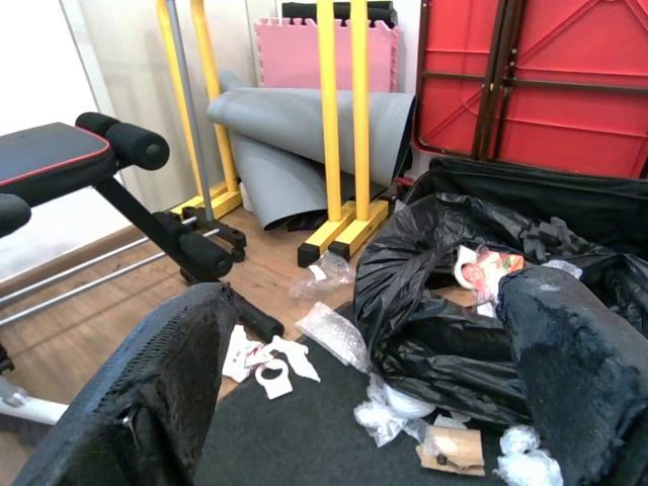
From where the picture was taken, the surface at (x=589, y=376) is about 6.7 centimetres away.
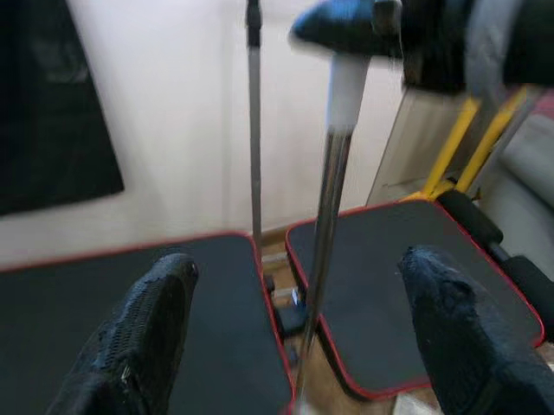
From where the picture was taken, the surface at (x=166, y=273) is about 8.5 centimetres away.
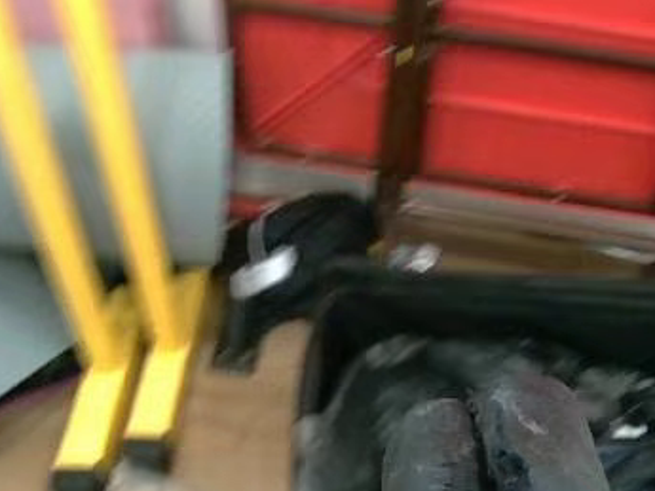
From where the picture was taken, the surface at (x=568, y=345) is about 85.2 centimetres away.
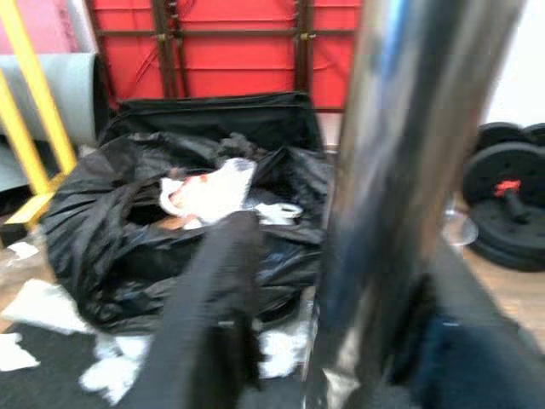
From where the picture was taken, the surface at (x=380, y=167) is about 10.3 centimetres away.
